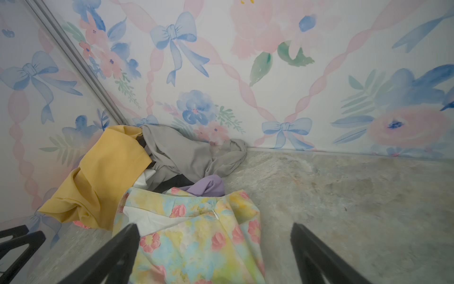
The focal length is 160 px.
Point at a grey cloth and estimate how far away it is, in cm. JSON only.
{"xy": [180, 155], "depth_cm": 48.2}
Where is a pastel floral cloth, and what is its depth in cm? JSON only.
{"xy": [207, 250], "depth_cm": 30.3}
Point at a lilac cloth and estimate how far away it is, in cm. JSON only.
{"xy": [208, 187], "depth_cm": 41.9}
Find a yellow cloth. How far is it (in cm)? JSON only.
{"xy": [85, 199], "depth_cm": 39.6}
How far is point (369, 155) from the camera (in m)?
0.446
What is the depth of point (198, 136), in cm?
65.2
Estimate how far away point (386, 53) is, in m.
0.319
